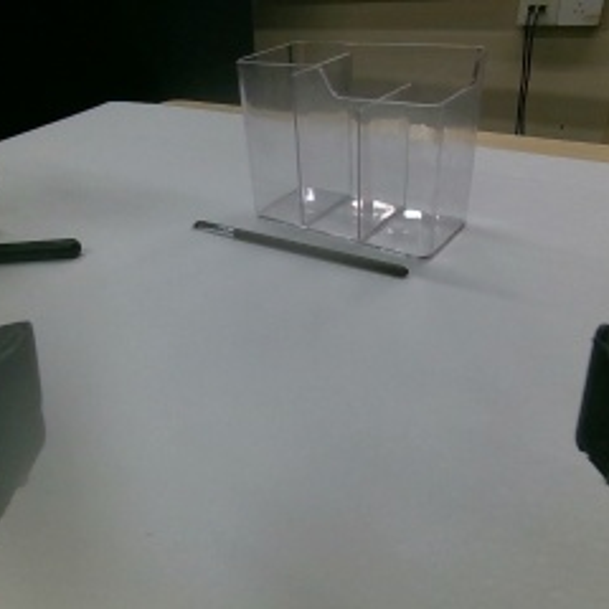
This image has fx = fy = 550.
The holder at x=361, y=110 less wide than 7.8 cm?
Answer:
no
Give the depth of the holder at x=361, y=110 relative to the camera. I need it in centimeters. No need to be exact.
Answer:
28
